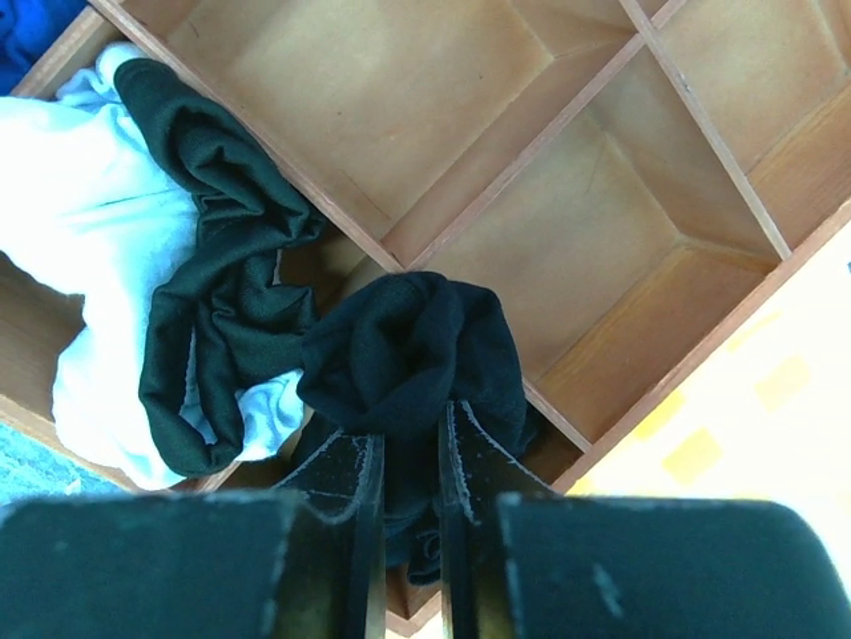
- To open up space between the gripper and the blue cloth located at (31, 23), which way should the gripper move sideways?
- right
- What camera-frame translation would place the white cloth located at (96, 222) exactly where the blue cloth located at (31, 23) is (left/right, up/down, forward/back)? Give it in inches.
- left: 0.1in / up: 1.4in / back: 0.5in
